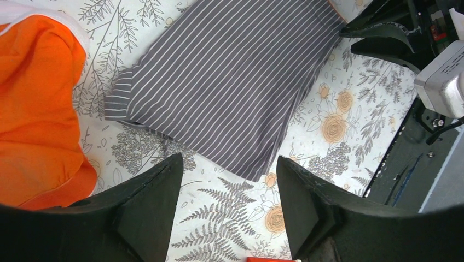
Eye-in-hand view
Q1. Work out how far left or right the grey striped underwear is from the claw.
A1. Left 0.019 m.

Q2. In gripper-forward terms, how far away is the grey striped underwear from the tips?
A2. 0.134 m.

